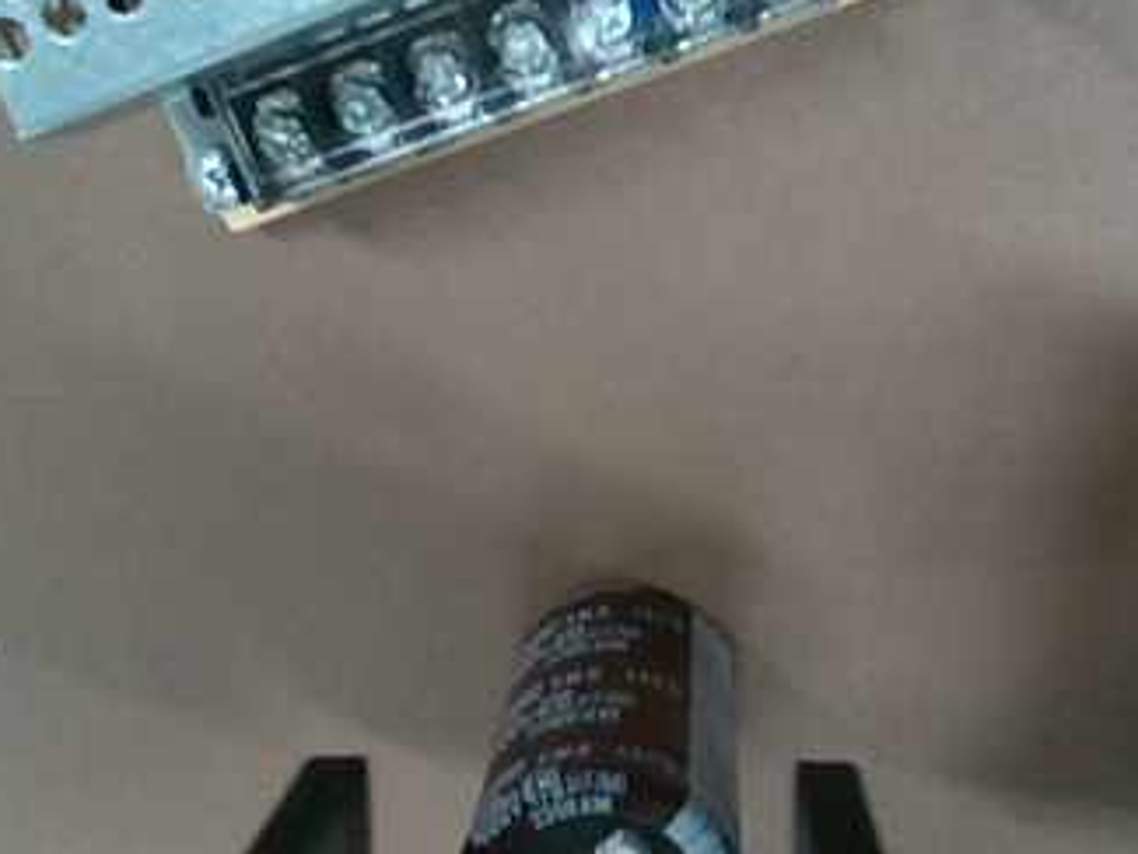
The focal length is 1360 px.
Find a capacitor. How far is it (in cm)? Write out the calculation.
Pixel: (600, 750)
Endpoints: (481, 796), (737, 796)
Apparent size = 737 − 481 = 256 px
Physical size ≈ 2.7 cm
Distance = focal length × physical size ÷ apparent size = 1360 × 2.7 ÷ 256 = 14.3 cm
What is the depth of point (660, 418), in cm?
17.3
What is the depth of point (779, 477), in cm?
17.5
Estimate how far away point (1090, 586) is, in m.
0.177
